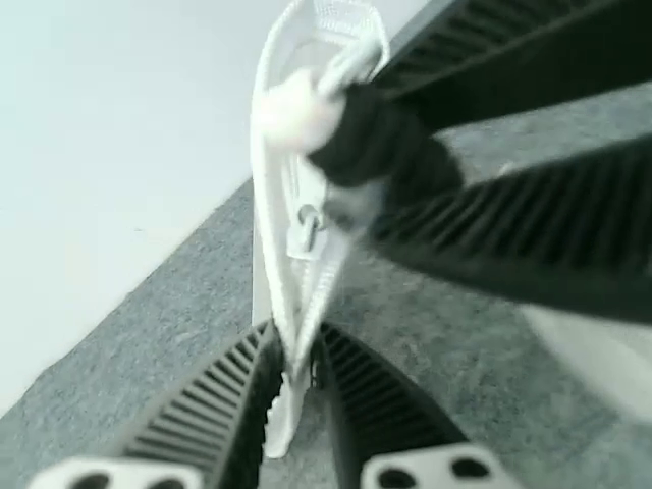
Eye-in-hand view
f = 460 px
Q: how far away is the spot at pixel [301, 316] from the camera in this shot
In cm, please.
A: about 12.6 centimeters
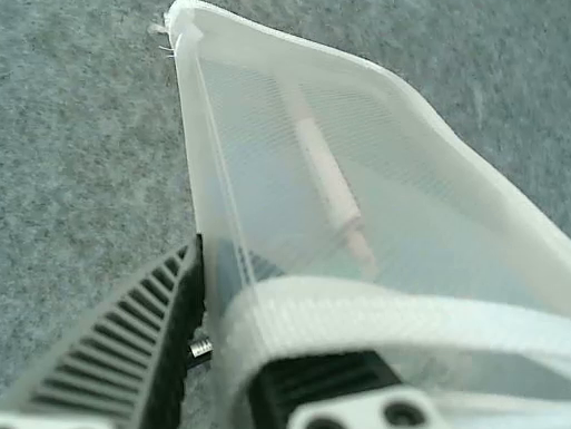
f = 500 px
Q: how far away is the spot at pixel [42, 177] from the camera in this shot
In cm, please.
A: about 22.5 centimeters
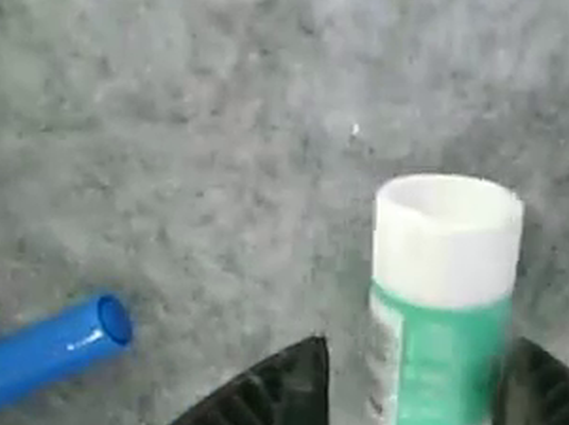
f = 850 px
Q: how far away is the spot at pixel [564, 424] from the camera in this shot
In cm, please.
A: about 10.6 centimeters
